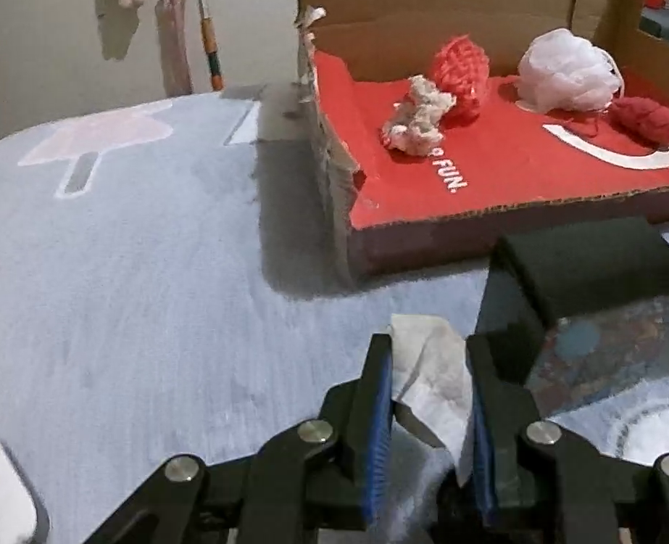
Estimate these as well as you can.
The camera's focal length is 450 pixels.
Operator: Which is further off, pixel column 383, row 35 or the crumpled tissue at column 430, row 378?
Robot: pixel column 383, row 35
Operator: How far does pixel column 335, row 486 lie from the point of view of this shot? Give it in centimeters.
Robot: 7.3
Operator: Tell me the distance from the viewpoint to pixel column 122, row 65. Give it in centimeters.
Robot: 115.7
